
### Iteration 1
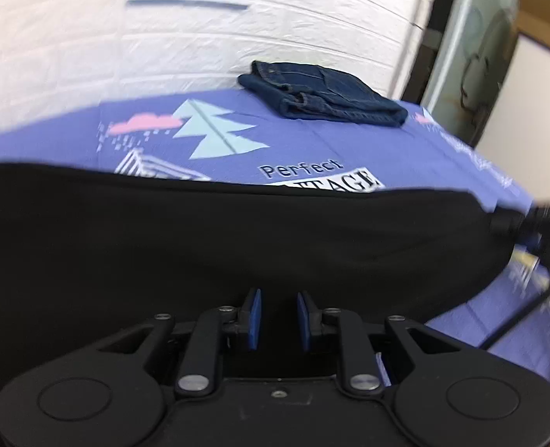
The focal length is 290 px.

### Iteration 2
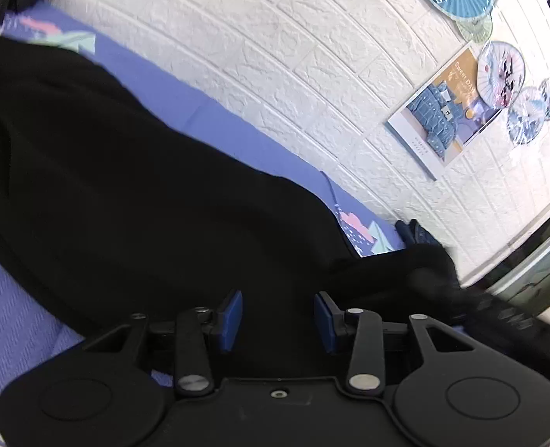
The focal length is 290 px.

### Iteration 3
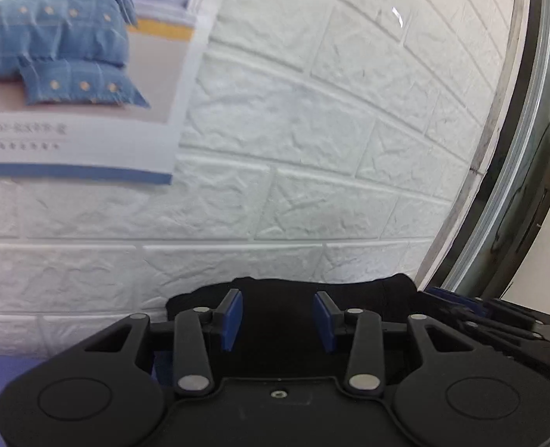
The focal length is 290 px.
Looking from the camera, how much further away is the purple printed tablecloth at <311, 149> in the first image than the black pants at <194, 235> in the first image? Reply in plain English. About 0.155 m.
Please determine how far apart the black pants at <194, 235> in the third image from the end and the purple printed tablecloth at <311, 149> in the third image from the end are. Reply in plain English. The distance is about 0.202 m.
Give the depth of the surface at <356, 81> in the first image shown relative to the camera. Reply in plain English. Roughly 0.524 m from the viewpoint.
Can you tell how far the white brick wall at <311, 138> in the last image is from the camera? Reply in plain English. Maybe 0.237 m.
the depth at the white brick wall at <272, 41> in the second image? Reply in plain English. Roughly 0.429 m.
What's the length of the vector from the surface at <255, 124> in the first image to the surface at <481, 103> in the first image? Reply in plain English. Straight line: 1.302 m.
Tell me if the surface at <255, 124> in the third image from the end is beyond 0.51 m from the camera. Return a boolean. False
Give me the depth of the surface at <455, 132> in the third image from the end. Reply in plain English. Depth: 1.066 m.
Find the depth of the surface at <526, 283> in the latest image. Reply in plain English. The surface at <526, 283> in the latest image sits about 0.702 m away.
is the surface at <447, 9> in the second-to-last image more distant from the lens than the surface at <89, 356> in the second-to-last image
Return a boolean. True
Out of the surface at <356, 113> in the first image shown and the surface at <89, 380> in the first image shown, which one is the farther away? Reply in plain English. The surface at <356, 113> in the first image shown is the farther one.
